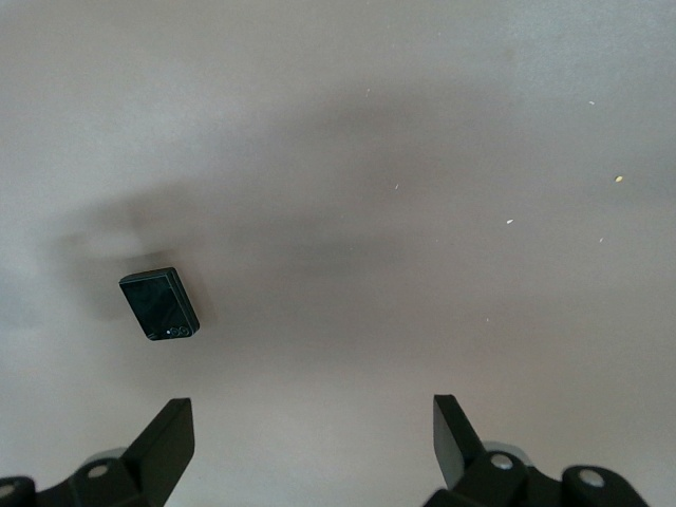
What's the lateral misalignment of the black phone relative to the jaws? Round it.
Left: 19 centimetres
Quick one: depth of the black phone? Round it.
About 46 centimetres
